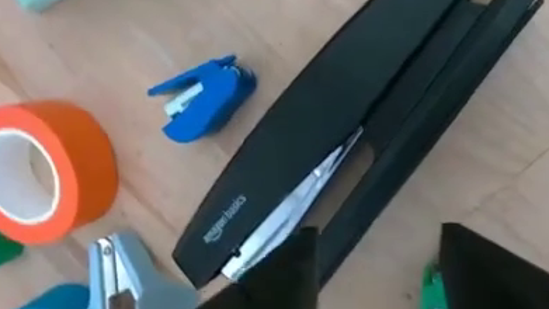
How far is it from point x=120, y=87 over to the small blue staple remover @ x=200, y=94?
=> 4.7 cm
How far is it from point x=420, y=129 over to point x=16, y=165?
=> 18.5 cm
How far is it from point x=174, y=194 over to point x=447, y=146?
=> 11.9 cm
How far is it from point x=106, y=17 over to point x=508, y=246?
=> 18.6 cm
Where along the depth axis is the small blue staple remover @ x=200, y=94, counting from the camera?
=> 17.9 cm
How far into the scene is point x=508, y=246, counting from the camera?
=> 15.8 cm
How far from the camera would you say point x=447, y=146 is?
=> 15.9 cm
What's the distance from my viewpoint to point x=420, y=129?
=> 12.7 cm
